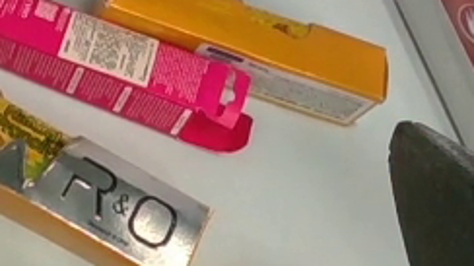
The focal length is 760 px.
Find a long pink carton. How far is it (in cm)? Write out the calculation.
Pixel: (185, 96)
Opposite edges: (85, 100), (113, 25)
Apparent size = sqrt((113 - 85)^2 + (100 - 25)^2) = 80 px
Real size: about 4.7 cm
Distance = focal length * real size / apparent size = 760 * 4.7 / 80 = 44.6 cm
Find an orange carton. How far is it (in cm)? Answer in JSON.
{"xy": [323, 72], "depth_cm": 47.1}
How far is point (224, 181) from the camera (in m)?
0.467
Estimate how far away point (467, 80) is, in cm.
53.3
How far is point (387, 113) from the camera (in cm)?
53.4
